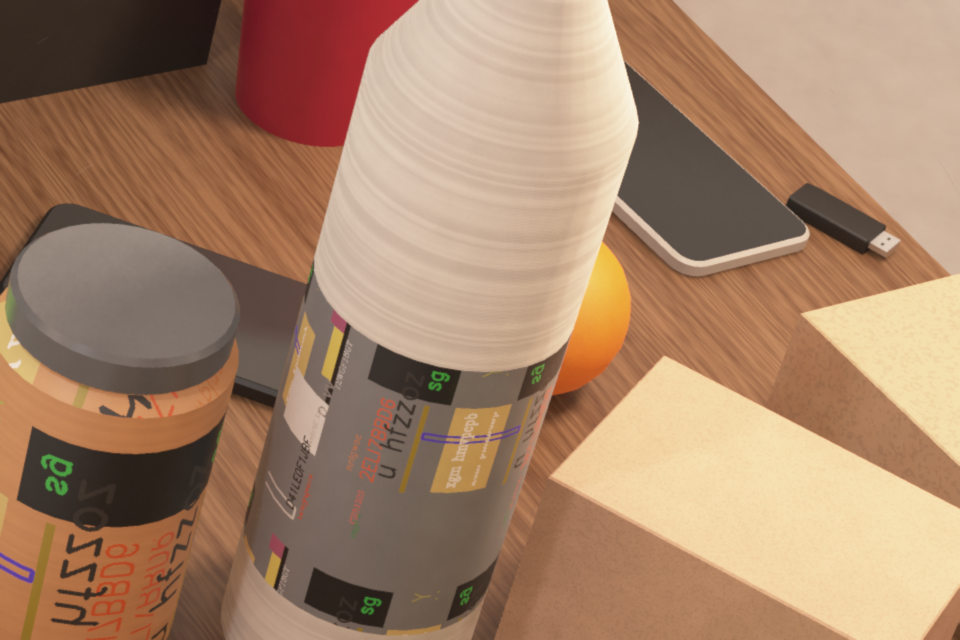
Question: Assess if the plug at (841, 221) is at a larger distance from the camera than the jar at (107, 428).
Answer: Yes.

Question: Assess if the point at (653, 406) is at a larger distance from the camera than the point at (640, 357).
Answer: No.

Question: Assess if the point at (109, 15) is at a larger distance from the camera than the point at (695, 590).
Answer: Yes.

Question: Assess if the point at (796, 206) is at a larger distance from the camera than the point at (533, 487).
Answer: Yes.

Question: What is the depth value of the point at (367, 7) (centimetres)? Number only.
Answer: 137

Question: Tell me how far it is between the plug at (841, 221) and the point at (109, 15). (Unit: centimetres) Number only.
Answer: 33

